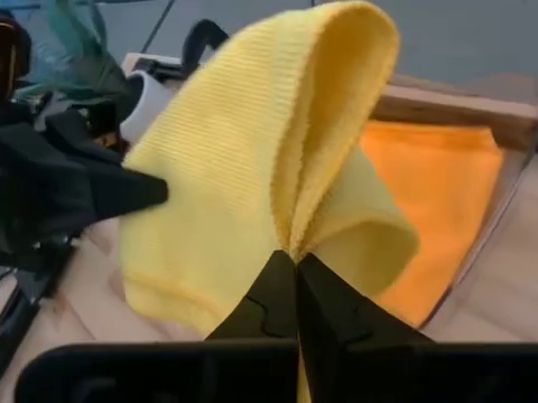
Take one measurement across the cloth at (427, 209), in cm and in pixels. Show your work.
True size ≈ 16.0 cm
Opposite edges: (421, 323), (433, 125)
Size in pixels = √((433 − 421)² + (323 − 125)²) = 198 px
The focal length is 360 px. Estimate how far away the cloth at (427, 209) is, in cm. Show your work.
Distance = focal length × true size / size in pixels = 360 × 16.0 / 198 = 29.1 cm
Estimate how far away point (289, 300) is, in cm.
7.4
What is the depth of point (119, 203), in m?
0.18
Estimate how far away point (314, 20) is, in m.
0.10
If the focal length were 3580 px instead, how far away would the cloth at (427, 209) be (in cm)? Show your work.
Distance = focal length × true size / size in pixels = 3580 × 16.0 / 198 = 289.3 cm
